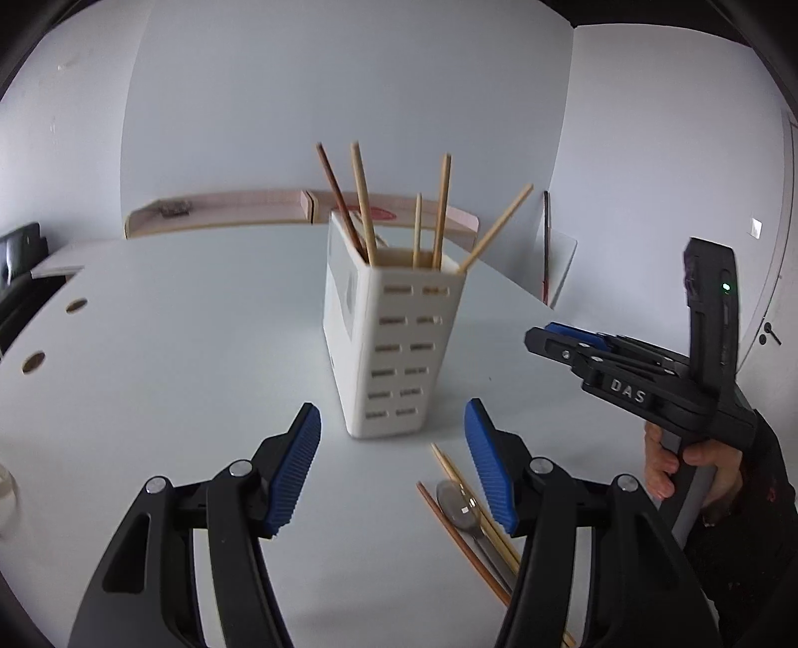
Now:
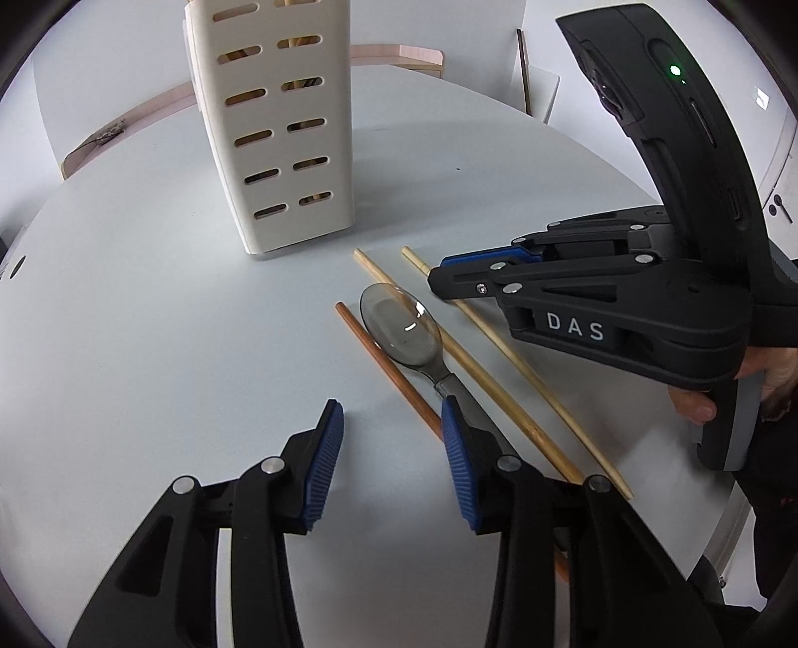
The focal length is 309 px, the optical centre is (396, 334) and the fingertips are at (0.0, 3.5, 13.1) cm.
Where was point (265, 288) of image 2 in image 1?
[363, 462]
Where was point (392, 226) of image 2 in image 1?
[446, 429]
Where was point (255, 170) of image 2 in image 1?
[380, 367]
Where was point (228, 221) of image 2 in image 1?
[327, 394]
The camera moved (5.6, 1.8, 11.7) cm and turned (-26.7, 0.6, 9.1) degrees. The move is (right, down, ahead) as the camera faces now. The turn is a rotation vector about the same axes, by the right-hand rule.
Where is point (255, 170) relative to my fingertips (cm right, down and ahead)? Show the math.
Same point in image 1: (380, 367)
Lens distortion: too large to triangulate
Depth by eye: about 15.4 cm
Right of the camera: about -8.6 cm
Down from the camera: about -10.0 cm
From the fingertips = (right, down, depth) - fingertips = (-8.6, -10.0, 15.4) - (0.0, 3.5, 13.1) = (-8.6, -13.5, 2.3) cm
Between the fingers? no
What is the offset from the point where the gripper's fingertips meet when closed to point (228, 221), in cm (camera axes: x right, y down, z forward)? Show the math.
Same point in image 1: (327, 394)
Lens distortion: too large to triangulate
Depth by eye: about 21.4 cm
Right of the camera: about -13.8 cm
Down from the camera: about -9.3 cm
From the fingertips = (right, down, depth) - fingertips = (-13.8, -9.3, 21.4) - (0.0, 3.5, 13.1) = (-13.8, -12.8, 8.3) cm
Between the fingers? no
